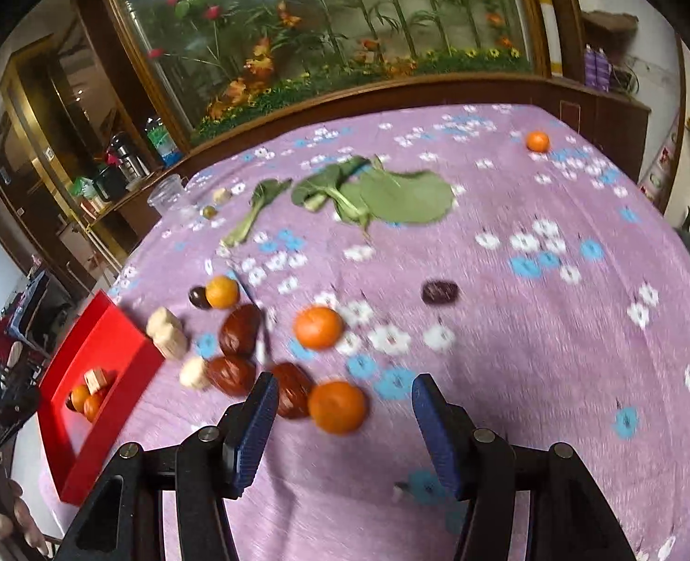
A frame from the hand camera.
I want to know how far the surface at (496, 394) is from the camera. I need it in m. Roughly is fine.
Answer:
Around 0.14 meters.
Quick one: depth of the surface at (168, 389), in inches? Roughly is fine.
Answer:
Around 9 inches.
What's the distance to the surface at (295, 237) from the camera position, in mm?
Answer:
Around 307 millimeters.
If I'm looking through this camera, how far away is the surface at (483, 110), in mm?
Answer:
Around 456 millimeters.
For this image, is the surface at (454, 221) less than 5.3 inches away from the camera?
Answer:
No.
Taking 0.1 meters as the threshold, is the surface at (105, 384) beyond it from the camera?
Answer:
Yes.
